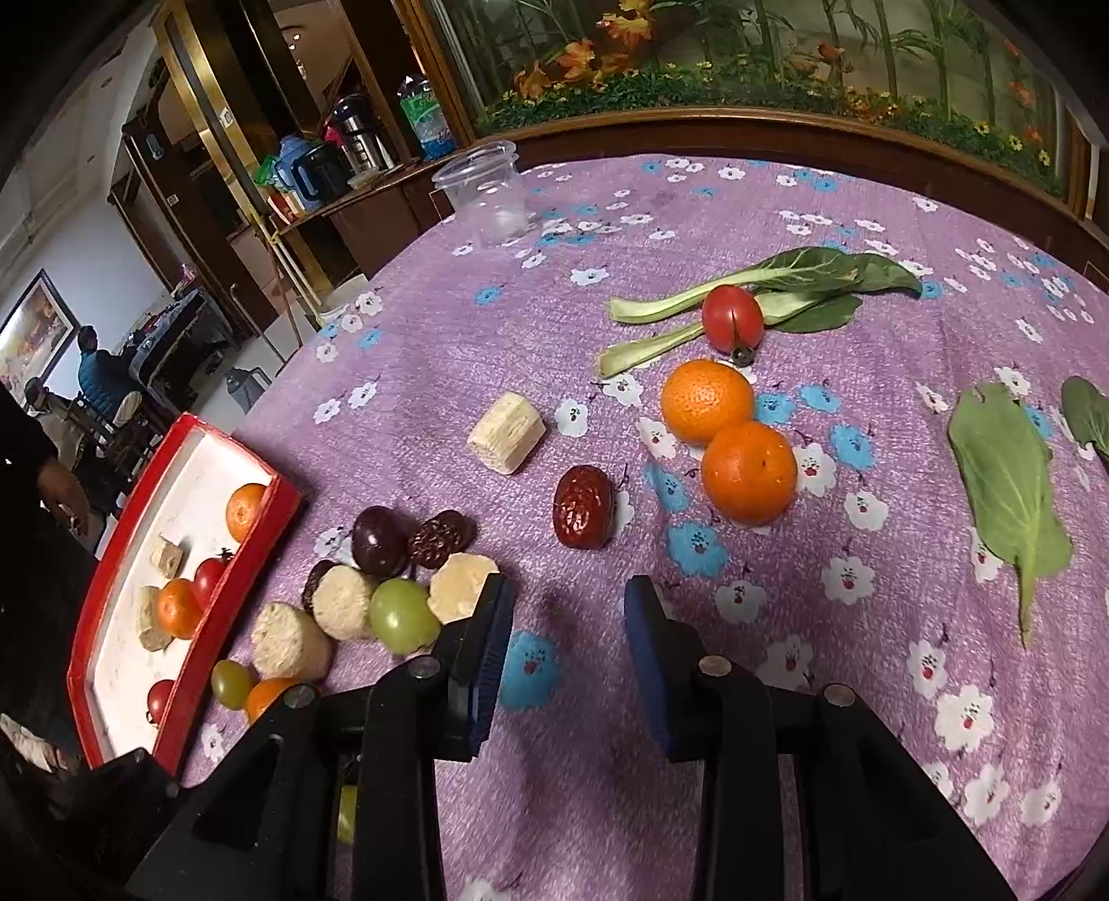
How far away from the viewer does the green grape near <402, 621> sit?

Its depth is about 13.4 centimeters.

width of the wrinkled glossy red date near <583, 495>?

Probably around 2.1 centimeters.

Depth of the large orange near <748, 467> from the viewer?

Somewhere near 12.6 centimeters.

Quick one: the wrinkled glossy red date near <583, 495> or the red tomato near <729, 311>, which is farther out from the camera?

That would be the red tomato.

